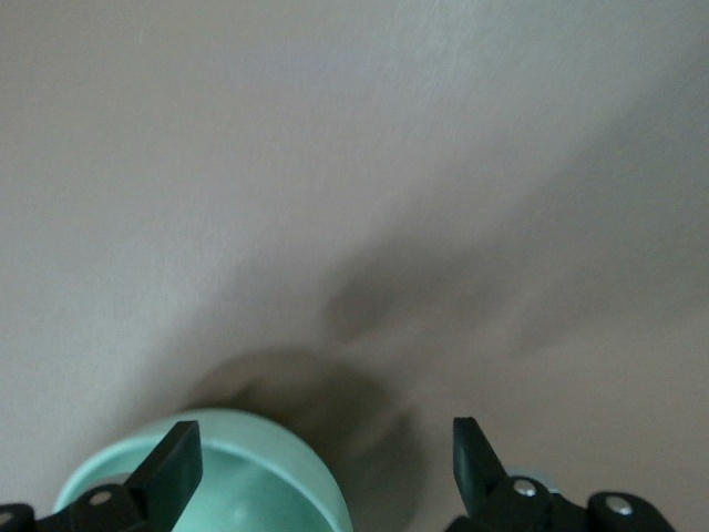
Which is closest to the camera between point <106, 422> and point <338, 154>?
Point <338, 154>
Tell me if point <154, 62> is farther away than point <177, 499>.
Yes
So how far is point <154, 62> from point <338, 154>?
9 cm
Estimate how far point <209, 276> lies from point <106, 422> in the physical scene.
11 cm
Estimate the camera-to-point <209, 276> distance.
21 cm
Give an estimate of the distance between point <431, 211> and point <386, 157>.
3 cm
